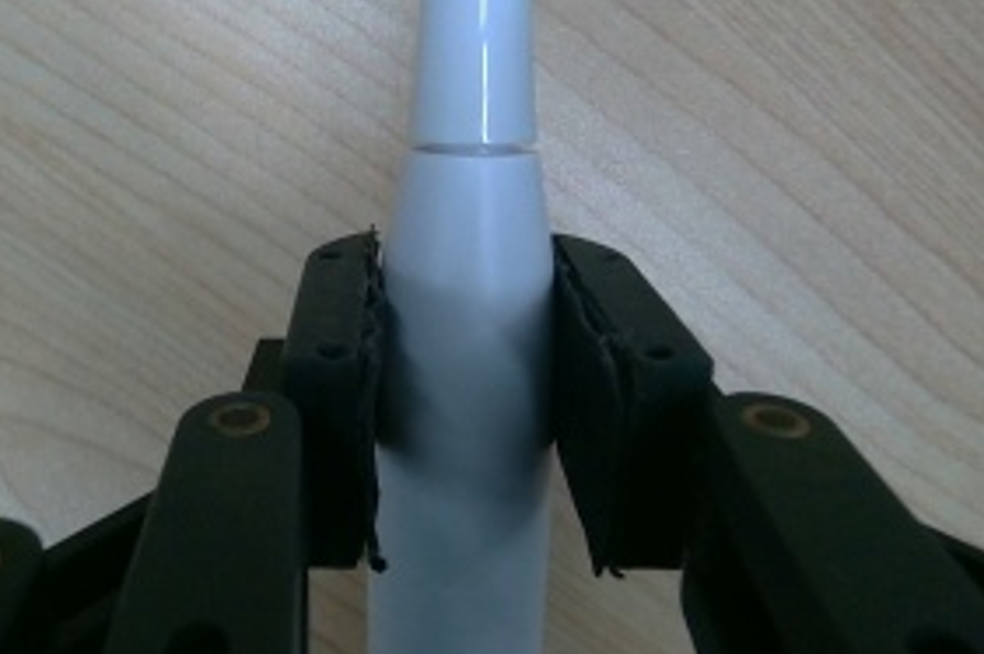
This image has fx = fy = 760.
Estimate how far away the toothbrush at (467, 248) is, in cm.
9.0
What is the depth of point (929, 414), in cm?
13.4
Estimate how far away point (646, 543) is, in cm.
7.9
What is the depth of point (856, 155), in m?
0.131
